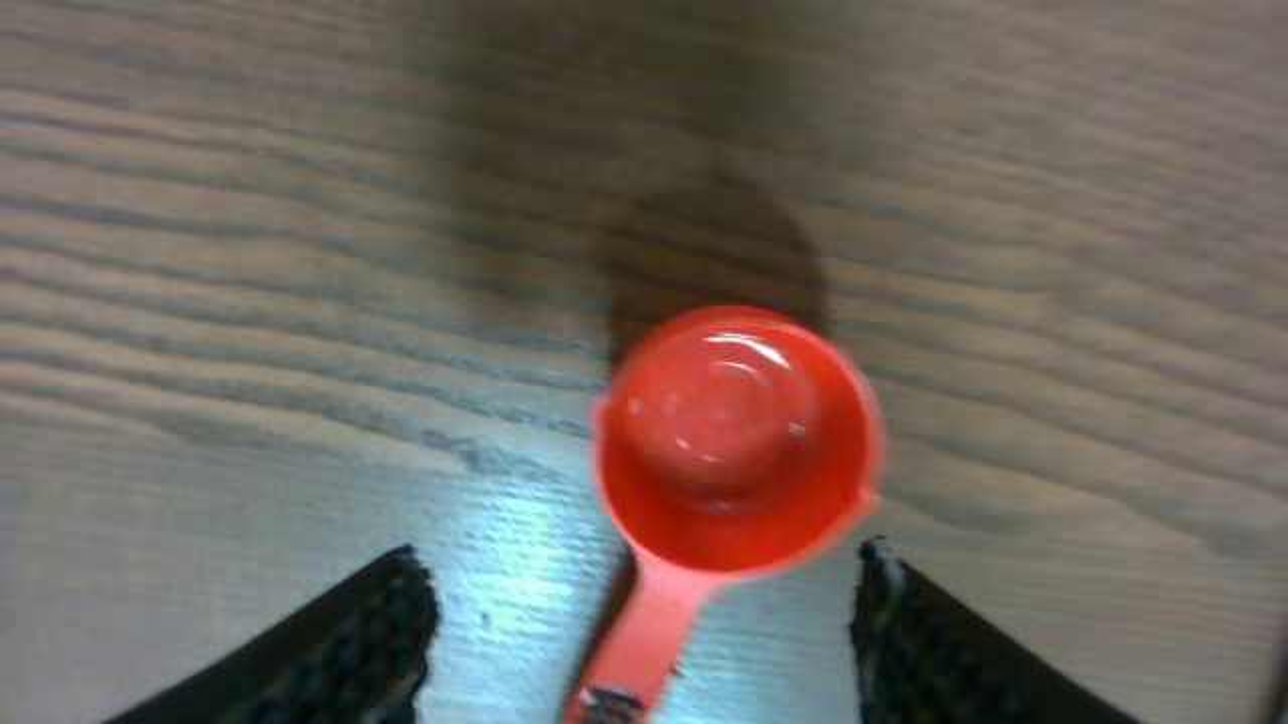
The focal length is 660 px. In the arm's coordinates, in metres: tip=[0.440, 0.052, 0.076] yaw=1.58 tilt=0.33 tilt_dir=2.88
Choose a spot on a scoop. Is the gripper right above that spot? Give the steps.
Scoop: pixel (739, 441)
Where the gripper would land: (623, 468)
Error right in the picture ~ 0.032 m
Error up in the picture ~ 0.002 m
Picture right, in the arm's axes = (cos(yaw), sin(yaw)) = (cos(1.58), sin(1.58)) = (-0.009, 1.000)
Picture up, in the arm's axes = (-sin(yaw), cos(yaw)) = (-1.000, -0.009)
Move = error right * picture right + error up * picture up = 0.032 * (-0.009, 1.000) + 0.002 * (-1.000, -0.009) = (-0.002, 0.032) m
Target = tip + move = (0.440, 0.052) + (-0.002, 0.032) = (0.438, 0.084) m
Length of the move = sqrt((-0.002)**2 + 0.032**2) = 0.032 m
Lined up (within 0.02 m)? 0.032 >= 0.02, so no
